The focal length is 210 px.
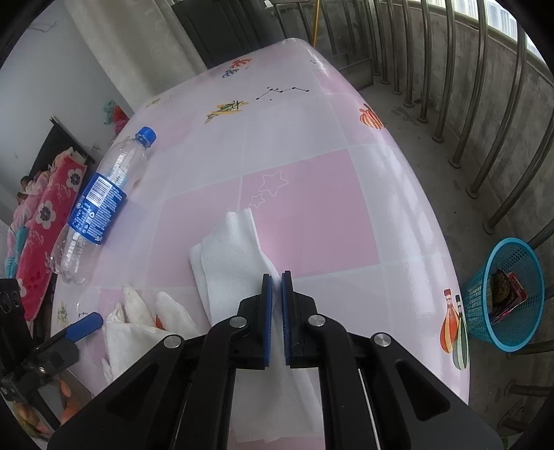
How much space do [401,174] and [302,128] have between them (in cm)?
10.3

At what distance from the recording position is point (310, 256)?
0.128 meters

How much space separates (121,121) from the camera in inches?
38.16

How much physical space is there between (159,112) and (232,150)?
0.365 meters

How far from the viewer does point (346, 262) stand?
4.69 inches

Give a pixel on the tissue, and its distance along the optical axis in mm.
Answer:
[235, 256], 140 mm

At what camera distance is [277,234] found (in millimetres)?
143

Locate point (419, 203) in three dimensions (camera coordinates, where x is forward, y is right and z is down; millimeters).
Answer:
(122, 99, -17)

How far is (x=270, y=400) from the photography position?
9.2cm

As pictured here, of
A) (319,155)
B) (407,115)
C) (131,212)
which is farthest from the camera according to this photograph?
(407,115)

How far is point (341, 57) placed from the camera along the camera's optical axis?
1.039m

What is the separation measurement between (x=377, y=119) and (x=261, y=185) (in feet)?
0.453

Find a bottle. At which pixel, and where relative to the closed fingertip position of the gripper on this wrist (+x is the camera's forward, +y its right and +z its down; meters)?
(97, 204), offset (0.063, -0.219, -0.064)

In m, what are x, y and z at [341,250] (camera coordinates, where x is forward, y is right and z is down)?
(0.124, 0.040, 0.014)

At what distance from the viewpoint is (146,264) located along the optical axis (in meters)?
0.174

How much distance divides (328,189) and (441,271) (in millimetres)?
96

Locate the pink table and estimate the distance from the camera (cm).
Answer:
[305,215], 14.3 cm

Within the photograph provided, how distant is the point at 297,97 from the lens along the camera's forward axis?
0.223 metres

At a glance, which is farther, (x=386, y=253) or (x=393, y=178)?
(x=393, y=178)

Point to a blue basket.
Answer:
[506,298]

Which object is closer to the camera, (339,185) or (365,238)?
(365,238)
